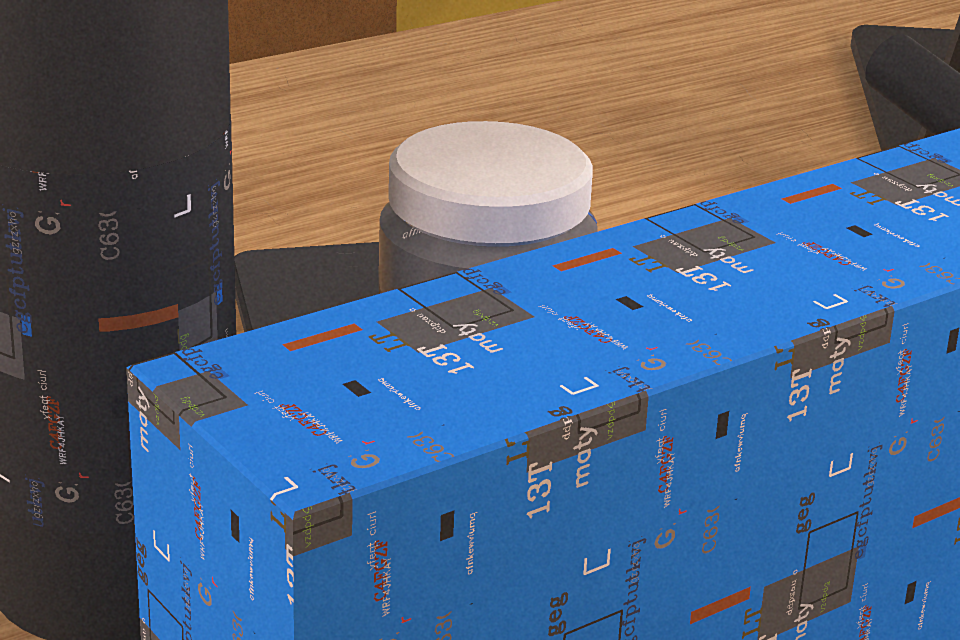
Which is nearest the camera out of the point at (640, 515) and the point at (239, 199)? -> the point at (640, 515)
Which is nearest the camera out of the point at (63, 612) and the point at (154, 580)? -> the point at (154, 580)
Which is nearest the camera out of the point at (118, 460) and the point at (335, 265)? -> the point at (118, 460)
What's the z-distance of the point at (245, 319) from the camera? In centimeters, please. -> around 74.7 cm
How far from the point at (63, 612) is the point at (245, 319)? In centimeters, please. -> around 19.5 cm
